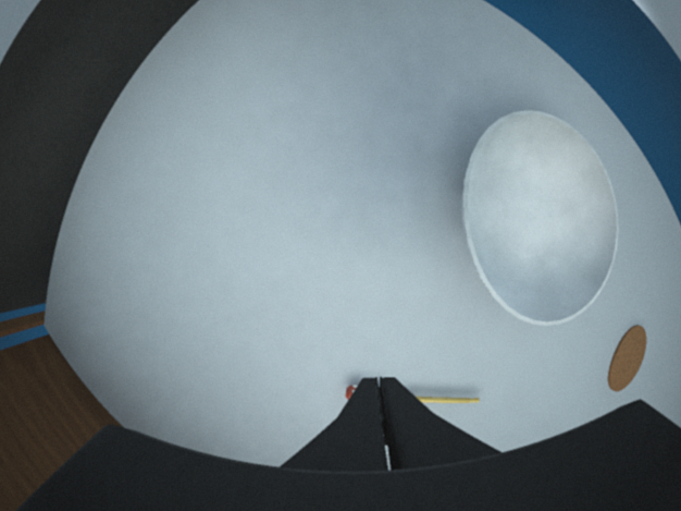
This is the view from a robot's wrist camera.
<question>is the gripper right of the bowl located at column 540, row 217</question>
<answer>no</answer>
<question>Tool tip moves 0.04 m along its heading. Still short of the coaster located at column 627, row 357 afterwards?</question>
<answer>yes</answer>
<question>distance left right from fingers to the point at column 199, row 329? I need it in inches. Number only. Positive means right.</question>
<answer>-5.9</answer>
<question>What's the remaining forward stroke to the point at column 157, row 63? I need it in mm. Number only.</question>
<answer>127</answer>
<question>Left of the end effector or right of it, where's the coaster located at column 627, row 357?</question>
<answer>right</answer>
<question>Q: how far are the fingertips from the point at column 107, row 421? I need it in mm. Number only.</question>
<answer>428</answer>
